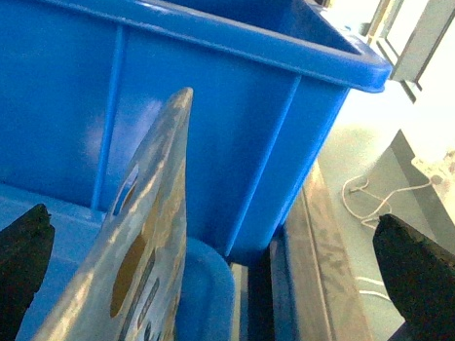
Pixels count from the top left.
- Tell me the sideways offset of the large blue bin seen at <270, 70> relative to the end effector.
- Approximately 3.9 centimetres right.
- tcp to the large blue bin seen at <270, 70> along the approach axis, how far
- 12.7 centimetres more.
